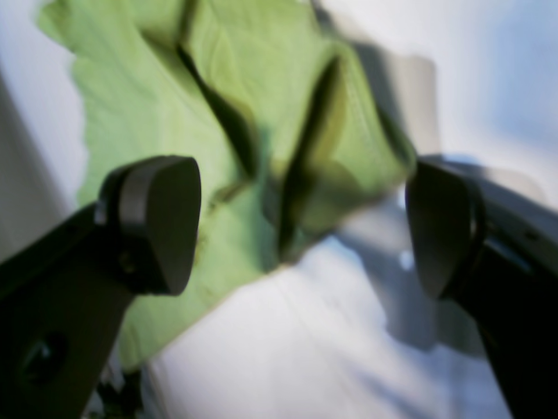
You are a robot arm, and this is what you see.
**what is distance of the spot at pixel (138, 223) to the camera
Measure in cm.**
7.3

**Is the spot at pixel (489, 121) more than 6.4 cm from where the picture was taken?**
Yes

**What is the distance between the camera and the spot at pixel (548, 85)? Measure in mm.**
75

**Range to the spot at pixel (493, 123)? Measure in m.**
0.086

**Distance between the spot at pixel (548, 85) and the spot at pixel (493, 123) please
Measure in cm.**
1.5

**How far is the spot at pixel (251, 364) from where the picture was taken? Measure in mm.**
240

